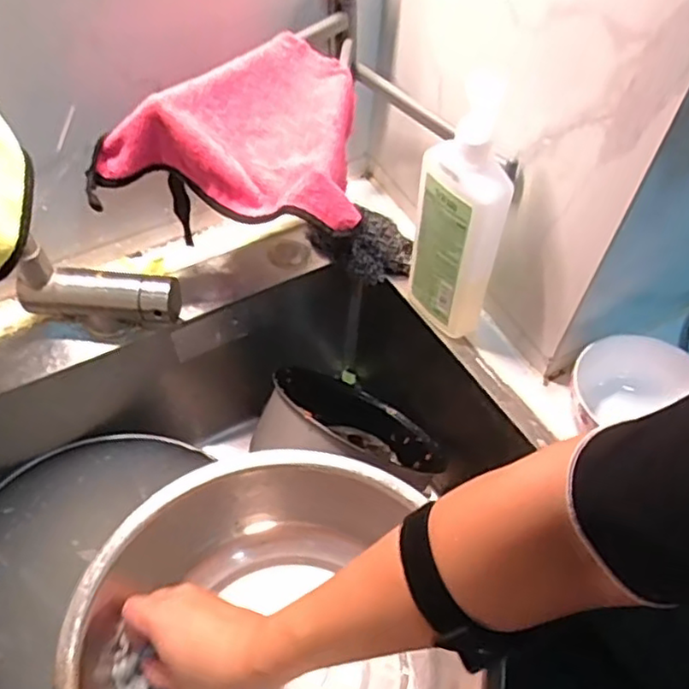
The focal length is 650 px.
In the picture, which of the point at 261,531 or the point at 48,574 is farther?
the point at 48,574

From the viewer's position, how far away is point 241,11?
0.619 m

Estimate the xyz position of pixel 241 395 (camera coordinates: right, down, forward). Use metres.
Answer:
(-0.131, 0.069, 0.831)

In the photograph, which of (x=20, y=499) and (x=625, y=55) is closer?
(x=625, y=55)

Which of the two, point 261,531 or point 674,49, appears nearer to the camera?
point 674,49

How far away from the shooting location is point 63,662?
15.20 inches

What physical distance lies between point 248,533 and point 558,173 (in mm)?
380

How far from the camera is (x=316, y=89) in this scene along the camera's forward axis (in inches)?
24.55

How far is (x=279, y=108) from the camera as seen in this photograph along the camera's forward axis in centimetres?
61.5

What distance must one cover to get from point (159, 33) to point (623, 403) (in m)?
0.532

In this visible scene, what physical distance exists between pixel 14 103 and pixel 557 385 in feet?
1.794

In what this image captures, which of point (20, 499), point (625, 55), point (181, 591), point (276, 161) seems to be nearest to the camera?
point (181, 591)

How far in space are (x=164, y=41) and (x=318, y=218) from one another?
22.0cm

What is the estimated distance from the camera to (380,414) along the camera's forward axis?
788 mm

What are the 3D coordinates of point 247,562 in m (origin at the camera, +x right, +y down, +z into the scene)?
(-0.077, 0.173, 0.495)

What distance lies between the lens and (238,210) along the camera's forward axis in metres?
0.592

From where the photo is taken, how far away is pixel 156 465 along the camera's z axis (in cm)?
68.7

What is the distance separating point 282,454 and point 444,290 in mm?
245

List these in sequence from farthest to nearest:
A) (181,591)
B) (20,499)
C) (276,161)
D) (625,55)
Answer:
(20,499) > (276,161) > (625,55) > (181,591)

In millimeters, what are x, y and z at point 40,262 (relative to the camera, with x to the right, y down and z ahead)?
(-275, -69, 611)

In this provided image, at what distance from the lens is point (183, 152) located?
22.47 inches

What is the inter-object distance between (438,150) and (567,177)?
0.345 feet

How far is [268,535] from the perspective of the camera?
49.6 centimetres
